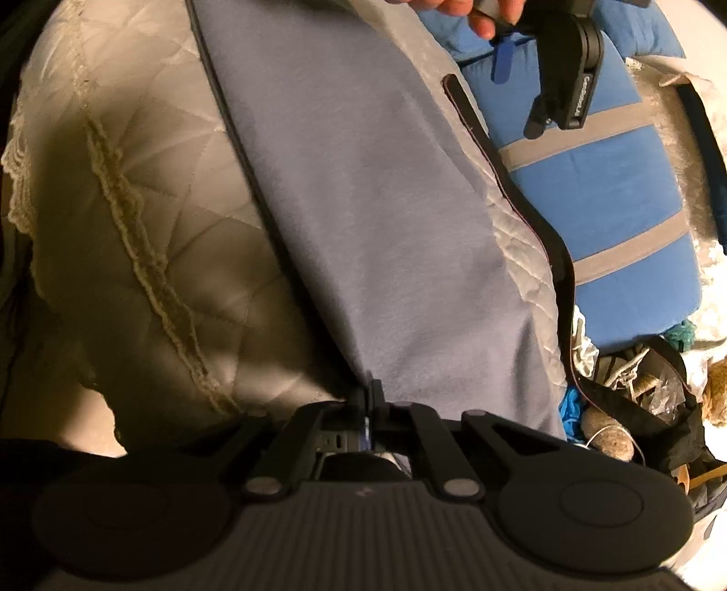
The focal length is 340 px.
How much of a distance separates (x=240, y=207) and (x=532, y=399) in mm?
253

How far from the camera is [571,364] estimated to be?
465 mm

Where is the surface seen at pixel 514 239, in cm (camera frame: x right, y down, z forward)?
(20.4, -9.2, 41.3)

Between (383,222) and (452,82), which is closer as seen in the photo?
(383,222)

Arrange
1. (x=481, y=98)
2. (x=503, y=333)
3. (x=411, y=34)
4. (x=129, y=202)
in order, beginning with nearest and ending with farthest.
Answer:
(x=129, y=202) → (x=503, y=333) → (x=411, y=34) → (x=481, y=98)

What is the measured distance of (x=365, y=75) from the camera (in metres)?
0.199

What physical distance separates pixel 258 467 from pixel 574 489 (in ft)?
0.207

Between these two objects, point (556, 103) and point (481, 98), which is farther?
point (481, 98)

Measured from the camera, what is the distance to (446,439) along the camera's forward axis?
0.075 metres

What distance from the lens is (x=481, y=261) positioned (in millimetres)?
241

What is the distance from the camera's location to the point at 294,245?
0.151 metres

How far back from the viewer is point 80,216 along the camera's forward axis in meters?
0.094

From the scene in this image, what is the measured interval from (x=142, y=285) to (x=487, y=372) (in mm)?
213

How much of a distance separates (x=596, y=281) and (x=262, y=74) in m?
0.563

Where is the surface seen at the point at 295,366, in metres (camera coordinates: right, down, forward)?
(-0.031, 0.027, 0.152)

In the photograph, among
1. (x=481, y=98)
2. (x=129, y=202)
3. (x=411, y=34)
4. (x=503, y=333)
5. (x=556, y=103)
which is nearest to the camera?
(x=129, y=202)

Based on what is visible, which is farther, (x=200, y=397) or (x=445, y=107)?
(x=445, y=107)

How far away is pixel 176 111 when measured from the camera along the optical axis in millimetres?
125

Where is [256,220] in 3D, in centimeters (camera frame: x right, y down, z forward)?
(-4.9, -4.1, 14.9)

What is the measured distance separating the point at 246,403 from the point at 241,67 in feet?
0.557

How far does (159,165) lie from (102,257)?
47mm

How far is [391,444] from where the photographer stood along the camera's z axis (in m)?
0.101

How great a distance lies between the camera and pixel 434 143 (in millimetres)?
234
